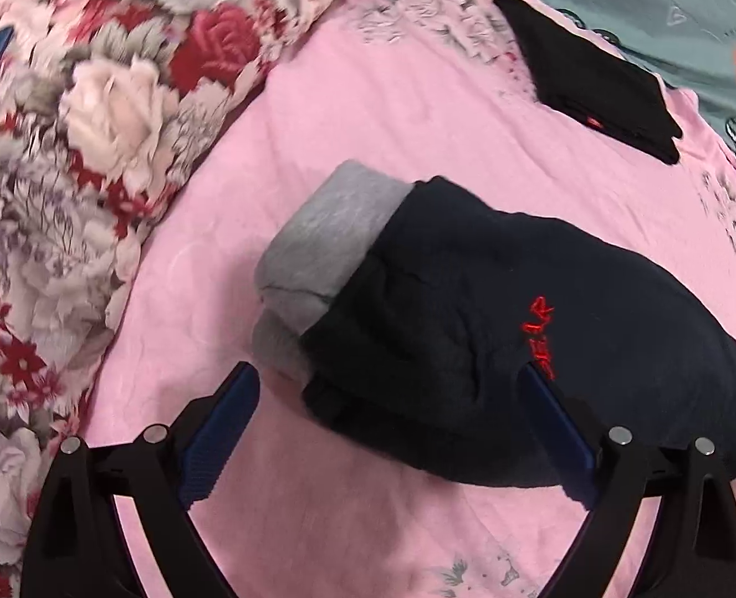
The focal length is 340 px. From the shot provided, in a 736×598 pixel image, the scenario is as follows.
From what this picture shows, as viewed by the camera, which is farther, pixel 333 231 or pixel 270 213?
pixel 270 213

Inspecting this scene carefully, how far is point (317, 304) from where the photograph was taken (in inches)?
5.03

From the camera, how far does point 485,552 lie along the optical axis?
12.5 cm

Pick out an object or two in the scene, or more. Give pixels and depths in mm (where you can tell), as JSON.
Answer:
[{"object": "pink bedsheet", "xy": [386, 101], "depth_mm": 231}, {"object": "grey waistband", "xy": [325, 239], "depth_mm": 134}, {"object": "floral quilt", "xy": [81, 139]}]

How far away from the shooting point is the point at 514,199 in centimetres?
22.4

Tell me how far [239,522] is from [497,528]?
0.120 metres

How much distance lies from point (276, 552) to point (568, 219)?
285mm

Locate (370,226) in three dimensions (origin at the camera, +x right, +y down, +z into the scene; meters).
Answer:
(0.001, -0.029, 0.136)

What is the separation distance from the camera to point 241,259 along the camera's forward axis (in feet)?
0.566

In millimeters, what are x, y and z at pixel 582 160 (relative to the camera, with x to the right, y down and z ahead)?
(201, -127, 255)

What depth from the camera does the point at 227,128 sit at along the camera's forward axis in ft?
0.650

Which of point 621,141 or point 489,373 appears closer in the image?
point 489,373

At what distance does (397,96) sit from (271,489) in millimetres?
273

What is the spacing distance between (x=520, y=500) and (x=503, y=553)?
0.031m

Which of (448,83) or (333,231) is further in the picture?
(448,83)

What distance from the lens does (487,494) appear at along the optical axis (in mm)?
140

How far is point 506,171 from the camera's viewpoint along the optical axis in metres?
0.231

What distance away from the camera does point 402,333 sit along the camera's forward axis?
12.3 centimetres
